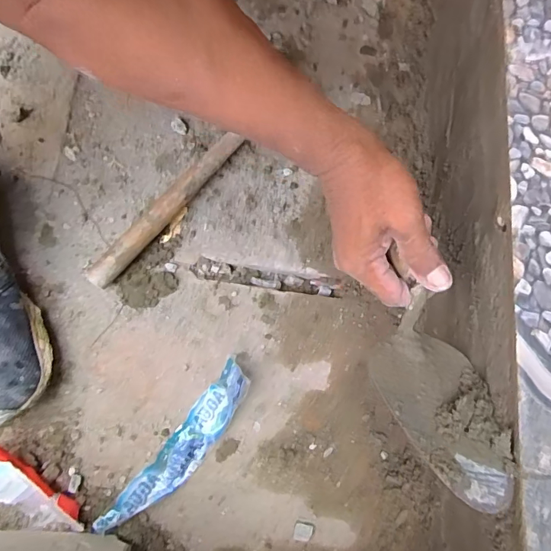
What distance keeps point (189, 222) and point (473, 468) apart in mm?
360

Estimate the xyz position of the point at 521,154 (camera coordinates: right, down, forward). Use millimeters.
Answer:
(189, -93, 344)

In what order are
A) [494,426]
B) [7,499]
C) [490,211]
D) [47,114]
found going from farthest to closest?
1. [47,114]
2. [7,499]
3. [490,211]
4. [494,426]

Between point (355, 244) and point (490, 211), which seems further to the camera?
point (490, 211)

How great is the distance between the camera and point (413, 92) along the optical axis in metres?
0.550

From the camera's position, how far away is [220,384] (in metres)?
0.468

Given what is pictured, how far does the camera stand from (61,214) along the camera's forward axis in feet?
1.608

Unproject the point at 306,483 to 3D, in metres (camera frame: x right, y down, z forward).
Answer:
(0.031, 0.213, 0.460)

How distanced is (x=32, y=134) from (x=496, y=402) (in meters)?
0.527

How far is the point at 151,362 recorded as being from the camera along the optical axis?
0.475m

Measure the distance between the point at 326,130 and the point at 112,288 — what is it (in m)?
0.290

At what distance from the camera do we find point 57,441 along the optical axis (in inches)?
17.48

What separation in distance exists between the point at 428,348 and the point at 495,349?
48mm

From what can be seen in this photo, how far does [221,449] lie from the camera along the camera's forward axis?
1.516 feet

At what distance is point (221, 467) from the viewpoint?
1.503 feet

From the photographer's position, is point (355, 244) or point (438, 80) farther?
point (438, 80)

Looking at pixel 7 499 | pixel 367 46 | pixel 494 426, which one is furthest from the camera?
pixel 367 46

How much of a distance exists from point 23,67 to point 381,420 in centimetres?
56.3

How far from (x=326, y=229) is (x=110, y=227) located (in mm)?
243

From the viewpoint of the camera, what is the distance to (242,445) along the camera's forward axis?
18.30 inches

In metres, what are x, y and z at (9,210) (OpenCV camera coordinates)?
(-0.285, -0.069, 0.481)

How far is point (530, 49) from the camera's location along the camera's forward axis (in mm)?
362

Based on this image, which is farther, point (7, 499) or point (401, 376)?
point (7, 499)
